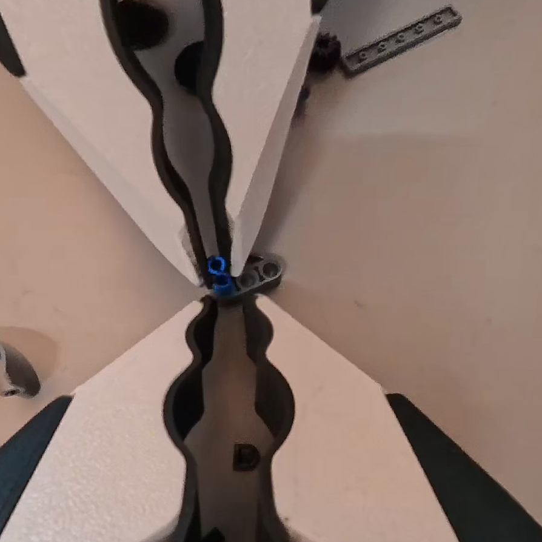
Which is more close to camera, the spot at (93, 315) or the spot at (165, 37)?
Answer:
the spot at (93, 315)
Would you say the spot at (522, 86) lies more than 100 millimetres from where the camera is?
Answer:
yes
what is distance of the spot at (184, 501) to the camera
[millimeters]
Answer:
about 68 millimetres
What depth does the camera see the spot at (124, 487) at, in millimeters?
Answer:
about 69 millimetres
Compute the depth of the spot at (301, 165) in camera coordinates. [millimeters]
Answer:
about 182 millimetres
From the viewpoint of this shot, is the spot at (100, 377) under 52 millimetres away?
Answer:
no
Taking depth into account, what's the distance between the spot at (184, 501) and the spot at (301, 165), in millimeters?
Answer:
about 136 millimetres
